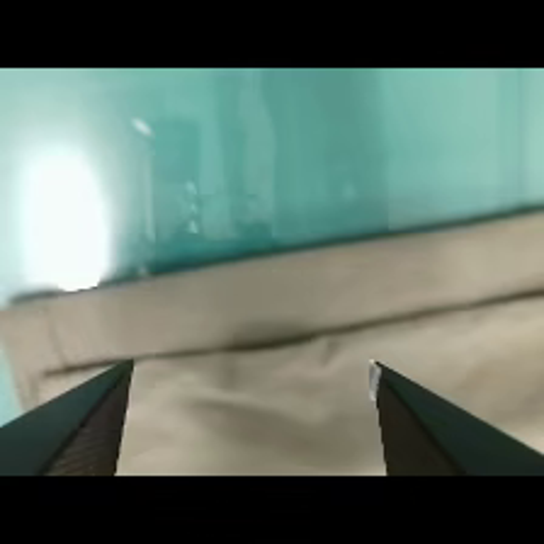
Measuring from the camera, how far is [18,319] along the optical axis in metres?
0.261

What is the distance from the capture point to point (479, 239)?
277mm

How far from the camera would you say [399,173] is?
26.7cm

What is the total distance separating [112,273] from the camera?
261 millimetres

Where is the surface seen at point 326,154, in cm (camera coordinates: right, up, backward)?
(3.3, 5.7, -26.1)

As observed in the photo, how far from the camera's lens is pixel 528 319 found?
0.292 metres

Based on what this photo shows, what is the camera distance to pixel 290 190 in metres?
0.262

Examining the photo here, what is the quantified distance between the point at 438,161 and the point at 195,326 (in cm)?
13.5

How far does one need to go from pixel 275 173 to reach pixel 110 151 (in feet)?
0.237

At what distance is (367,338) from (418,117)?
105mm

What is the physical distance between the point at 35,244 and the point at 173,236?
6.0cm

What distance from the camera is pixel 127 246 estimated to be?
0.851ft

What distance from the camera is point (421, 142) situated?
26.5cm

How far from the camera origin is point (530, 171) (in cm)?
27.4

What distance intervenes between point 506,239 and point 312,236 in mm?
95

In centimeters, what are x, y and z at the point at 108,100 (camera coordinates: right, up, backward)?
(-6.1, 7.6, -24.5)

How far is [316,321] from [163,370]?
0.075 m

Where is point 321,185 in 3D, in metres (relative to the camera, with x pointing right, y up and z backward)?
(0.031, 0.043, -0.264)
